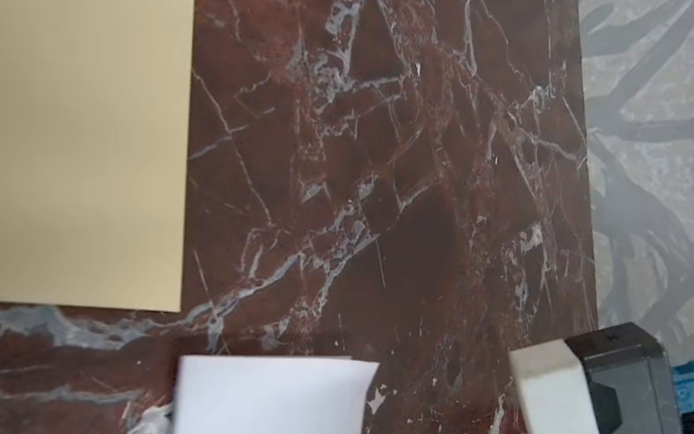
Prompt: Depth comparison between the point at column 290, row 292 and the point at column 519, row 83: which is farther?
Response: the point at column 519, row 83

Prompt: Could you estimate how far the point at column 313, row 17 is from the camera?
Response: 8.9 inches

Prompt: The point at column 311, row 88 to the point at column 495, row 231, how far?
Response: 7.2 inches

